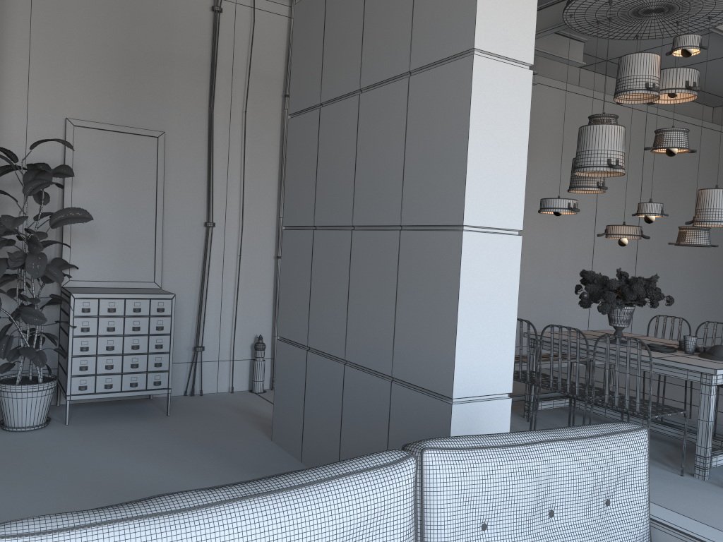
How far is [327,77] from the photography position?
411cm

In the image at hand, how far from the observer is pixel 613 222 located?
9103 mm

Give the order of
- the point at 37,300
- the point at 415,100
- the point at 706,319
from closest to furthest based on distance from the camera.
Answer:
the point at 415,100
the point at 37,300
the point at 706,319

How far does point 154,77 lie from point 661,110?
7.56 metres

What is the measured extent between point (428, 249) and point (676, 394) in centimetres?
549

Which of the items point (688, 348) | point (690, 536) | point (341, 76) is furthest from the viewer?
point (688, 348)

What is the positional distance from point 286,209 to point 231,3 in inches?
102

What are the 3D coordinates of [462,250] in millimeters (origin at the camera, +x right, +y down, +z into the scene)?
(475, -94, 2935)

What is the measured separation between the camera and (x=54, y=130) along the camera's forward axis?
524cm

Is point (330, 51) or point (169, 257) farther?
point (169, 257)

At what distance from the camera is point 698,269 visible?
10.3 meters

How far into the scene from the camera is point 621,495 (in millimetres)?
2100

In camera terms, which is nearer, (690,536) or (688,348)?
(690,536)

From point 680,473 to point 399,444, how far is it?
2469 mm

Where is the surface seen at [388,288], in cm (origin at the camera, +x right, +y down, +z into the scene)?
(15, 9, 344)

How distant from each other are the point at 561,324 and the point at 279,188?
179 inches

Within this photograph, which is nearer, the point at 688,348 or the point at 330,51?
the point at 330,51

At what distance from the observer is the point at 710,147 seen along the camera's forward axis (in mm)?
10282

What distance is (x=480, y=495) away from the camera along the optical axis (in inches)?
69.9

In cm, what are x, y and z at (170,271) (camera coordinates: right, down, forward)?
(-177, 0, 582)

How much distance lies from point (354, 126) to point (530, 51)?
1.15 metres

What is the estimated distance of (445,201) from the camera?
3.04m

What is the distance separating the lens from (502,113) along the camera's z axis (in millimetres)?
3013
